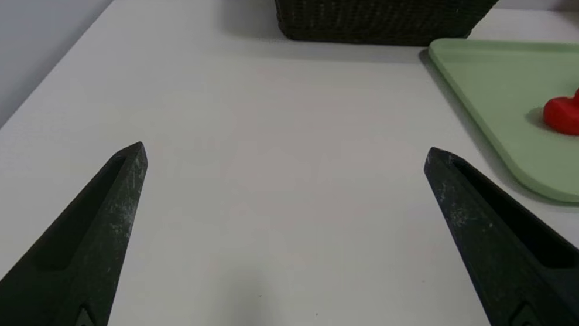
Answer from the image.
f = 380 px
the spot at (467, 114) z distance from camera - 379 mm.
distance from camera to the duck at (578, 110) - 354 mm.
estimated depth of the spot at (129, 175) - 104 mm.
far object the spot at (332, 72) vs the spot at (28, 298) - The spot at (332, 72).
